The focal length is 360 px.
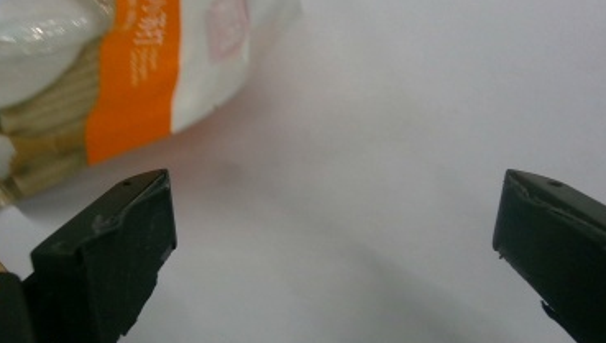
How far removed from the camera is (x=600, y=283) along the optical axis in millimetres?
64

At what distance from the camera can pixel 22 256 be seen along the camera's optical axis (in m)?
0.153

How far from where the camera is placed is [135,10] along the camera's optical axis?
0.583 feet

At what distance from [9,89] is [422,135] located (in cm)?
19.0

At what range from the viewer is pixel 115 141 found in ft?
0.422

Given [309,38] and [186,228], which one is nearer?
[186,228]

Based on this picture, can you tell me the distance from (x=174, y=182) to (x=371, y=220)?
0.092 metres

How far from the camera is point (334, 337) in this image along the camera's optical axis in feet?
0.440

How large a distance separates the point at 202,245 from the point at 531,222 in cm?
12.0

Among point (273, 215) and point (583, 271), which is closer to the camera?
point (583, 271)

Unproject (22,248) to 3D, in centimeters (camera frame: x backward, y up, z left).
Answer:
(-15.5, -3.4, 12.2)

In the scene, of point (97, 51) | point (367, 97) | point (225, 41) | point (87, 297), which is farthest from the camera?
point (367, 97)

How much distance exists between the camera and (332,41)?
0.210 metres

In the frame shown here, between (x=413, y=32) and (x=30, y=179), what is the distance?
0.677ft

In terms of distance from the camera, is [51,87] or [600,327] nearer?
[600,327]

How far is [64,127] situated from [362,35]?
6.35 inches

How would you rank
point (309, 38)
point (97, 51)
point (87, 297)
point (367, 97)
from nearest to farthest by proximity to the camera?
1. point (87, 297)
2. point (97, 51)
3. point (367, 97)
4. point (309, 38)

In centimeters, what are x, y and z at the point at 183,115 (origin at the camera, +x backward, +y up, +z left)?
(-12.4, 2.0, 4.2)

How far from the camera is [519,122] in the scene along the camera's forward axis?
17.7 centimetres

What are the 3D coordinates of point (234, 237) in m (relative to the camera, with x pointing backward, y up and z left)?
(-0.154, -0.028, 0.030)

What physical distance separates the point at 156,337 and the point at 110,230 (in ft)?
0.290

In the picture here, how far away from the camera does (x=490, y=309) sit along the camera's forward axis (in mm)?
137

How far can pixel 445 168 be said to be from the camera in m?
0.167
